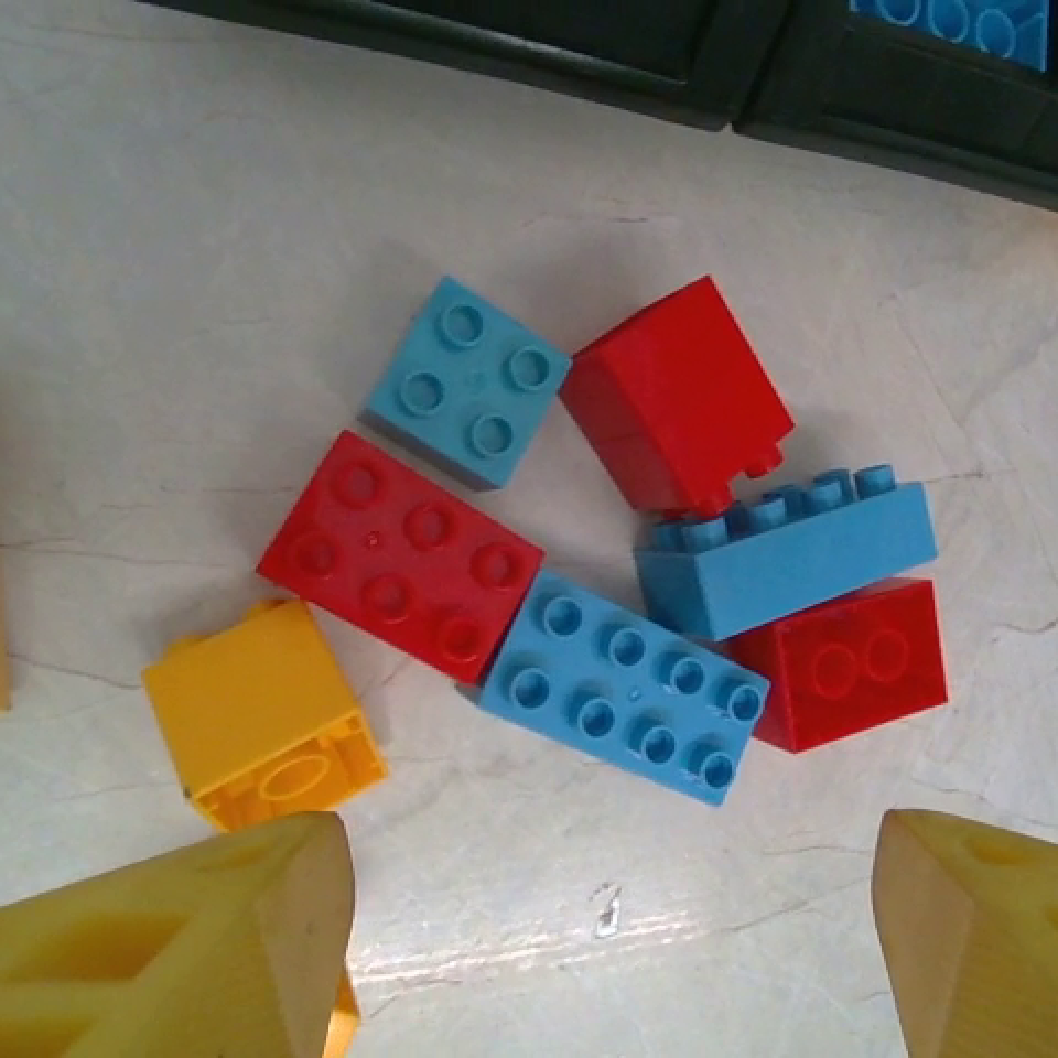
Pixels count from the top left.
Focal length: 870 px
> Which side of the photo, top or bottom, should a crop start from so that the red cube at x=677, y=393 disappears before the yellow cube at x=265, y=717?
top
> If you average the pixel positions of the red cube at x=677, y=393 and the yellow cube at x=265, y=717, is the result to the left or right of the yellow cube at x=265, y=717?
right
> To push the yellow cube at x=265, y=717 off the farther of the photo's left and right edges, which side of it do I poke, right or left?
left
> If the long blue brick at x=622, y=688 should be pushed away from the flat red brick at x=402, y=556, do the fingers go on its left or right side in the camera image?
left
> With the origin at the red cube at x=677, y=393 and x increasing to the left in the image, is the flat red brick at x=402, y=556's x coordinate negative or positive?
positive
